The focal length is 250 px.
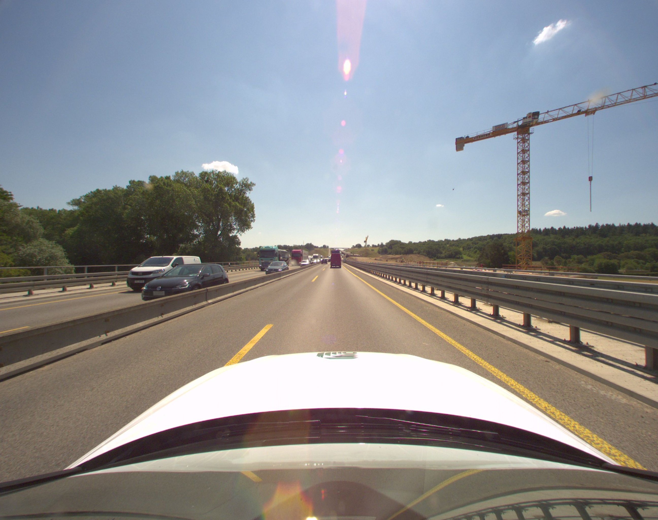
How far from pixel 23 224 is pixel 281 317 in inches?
2445

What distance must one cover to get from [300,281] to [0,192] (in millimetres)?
65557

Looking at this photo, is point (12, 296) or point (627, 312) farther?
point (12, 296)

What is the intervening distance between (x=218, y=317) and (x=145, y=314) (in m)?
1.61

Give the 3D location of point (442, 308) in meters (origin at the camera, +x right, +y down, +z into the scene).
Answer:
(3.29, 1.48, 7.44)

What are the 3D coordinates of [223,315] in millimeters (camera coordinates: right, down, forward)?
(-3095, 1588, 6925)

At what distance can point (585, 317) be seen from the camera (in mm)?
3788

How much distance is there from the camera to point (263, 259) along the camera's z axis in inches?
1422

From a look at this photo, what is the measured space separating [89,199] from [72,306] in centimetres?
8902

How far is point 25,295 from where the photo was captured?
10721 millimetres

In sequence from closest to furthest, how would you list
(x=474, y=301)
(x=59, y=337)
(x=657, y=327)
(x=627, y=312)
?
(x=657, y=327)
(x=627, y=312)
(x=59, y=337)
(x=474, y=301)

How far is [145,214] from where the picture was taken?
65.2 meters

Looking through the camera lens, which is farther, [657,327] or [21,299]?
[21,299]

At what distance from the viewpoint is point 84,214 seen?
7794 centimetres

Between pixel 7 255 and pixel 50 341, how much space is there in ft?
163

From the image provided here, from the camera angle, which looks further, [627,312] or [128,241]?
[128,241]

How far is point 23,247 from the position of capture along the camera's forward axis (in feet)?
140

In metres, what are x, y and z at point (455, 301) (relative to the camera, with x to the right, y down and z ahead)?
(4.06, 1.39, 8.18)

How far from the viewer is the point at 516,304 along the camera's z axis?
5.11m

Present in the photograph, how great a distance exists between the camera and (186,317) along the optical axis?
6814 mm

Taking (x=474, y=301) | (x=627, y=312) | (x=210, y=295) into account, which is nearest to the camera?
(x=627, y=312)

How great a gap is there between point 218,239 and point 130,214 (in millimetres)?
32654

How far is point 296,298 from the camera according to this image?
9907mm
